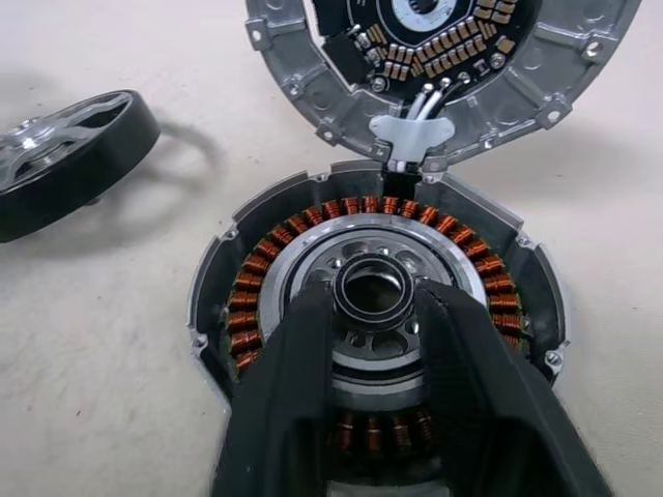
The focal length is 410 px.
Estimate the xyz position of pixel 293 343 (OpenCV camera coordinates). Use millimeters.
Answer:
(-6, 16, 70)

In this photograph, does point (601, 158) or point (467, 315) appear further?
point (601, 158)

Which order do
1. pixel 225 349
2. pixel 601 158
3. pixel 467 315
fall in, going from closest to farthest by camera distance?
pixel 467 315, pixel 225 349, pixel 601 158

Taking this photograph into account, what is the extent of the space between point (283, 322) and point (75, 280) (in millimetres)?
108

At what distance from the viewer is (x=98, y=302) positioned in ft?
0.46

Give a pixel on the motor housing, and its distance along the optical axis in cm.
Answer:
(250,300), 11.2 cm

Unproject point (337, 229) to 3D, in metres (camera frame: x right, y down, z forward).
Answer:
(0.003, -0.005, 0.118)

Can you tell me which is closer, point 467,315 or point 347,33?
point 467,315

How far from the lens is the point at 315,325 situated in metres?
0.07

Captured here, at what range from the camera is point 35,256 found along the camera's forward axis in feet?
0.51

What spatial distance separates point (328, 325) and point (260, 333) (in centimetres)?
3.4

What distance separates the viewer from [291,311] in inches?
3.19

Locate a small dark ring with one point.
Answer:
(373, 278)

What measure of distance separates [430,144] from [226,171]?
91mm

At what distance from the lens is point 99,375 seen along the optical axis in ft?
0.41

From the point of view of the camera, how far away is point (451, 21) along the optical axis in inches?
4.15

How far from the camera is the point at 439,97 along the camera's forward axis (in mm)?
115

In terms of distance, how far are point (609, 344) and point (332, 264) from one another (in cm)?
8.7

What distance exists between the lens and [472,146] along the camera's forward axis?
0.399ft
